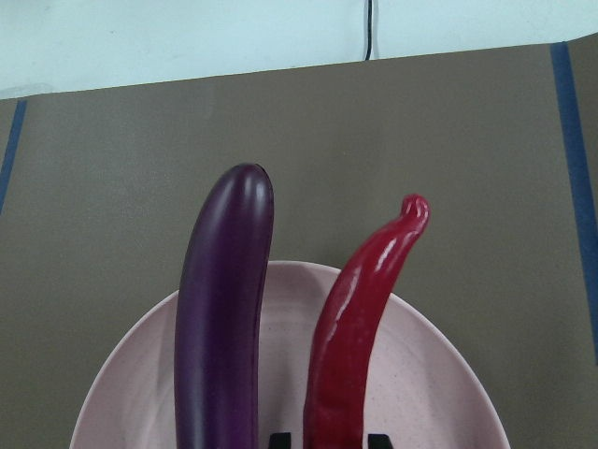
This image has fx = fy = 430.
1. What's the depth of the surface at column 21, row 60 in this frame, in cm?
51 cm
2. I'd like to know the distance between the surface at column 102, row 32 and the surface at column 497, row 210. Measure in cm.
47 cm
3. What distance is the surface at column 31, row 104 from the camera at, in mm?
366 mm
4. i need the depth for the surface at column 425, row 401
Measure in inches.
9 in
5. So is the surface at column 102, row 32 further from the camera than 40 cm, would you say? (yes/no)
yes
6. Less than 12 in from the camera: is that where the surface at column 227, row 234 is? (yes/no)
yes
